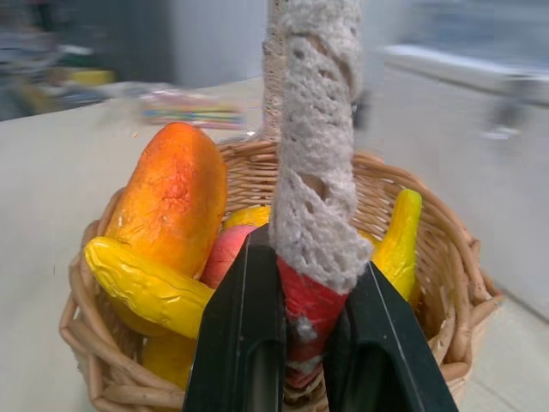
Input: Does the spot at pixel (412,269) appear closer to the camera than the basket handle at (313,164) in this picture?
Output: no
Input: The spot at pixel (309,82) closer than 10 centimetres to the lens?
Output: yes
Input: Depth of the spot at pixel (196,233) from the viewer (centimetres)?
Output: around 17 centimetres
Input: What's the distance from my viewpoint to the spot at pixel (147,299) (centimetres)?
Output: around 12 centimetres
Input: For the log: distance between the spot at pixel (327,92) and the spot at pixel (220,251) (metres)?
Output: around 0.16 metres
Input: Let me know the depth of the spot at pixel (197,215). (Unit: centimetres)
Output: around 17 centimetres
